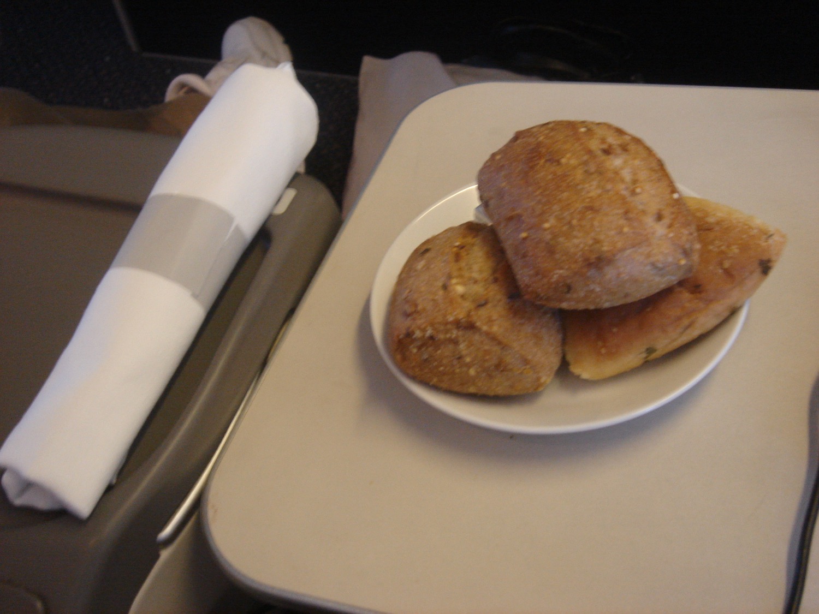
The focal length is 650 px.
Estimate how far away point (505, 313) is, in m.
0.26
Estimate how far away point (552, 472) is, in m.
0.26
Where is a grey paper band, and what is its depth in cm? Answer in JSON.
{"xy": [183, 243], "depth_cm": 31.8}
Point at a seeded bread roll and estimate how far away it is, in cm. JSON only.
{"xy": [587, 216], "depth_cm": 23.8}
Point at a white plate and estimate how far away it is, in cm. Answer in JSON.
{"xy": [566, 386], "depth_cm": 26.7}
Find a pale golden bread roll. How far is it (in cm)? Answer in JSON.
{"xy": [679, 303], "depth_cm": 24.7}
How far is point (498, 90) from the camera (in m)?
0.41
